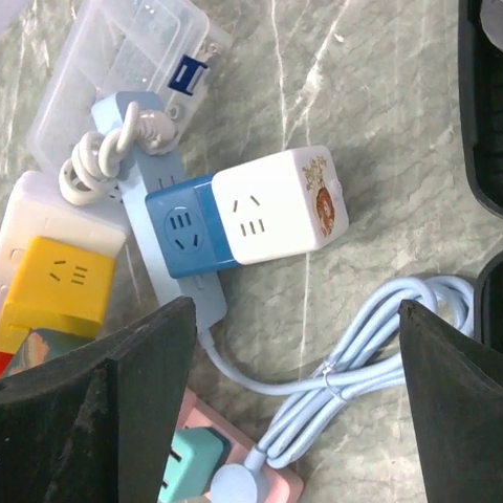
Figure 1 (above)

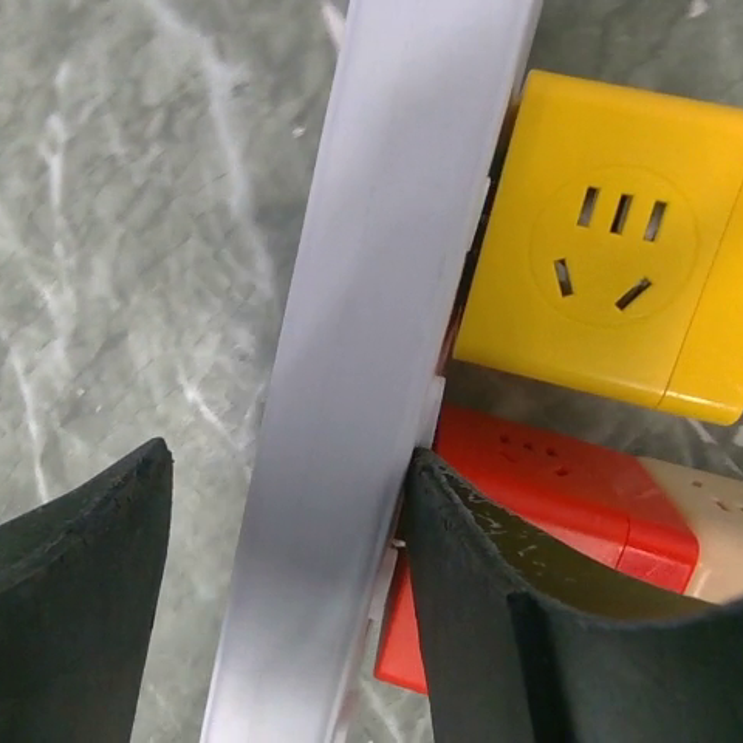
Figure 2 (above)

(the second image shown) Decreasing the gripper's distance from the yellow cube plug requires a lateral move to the right.
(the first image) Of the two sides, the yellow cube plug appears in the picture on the left.
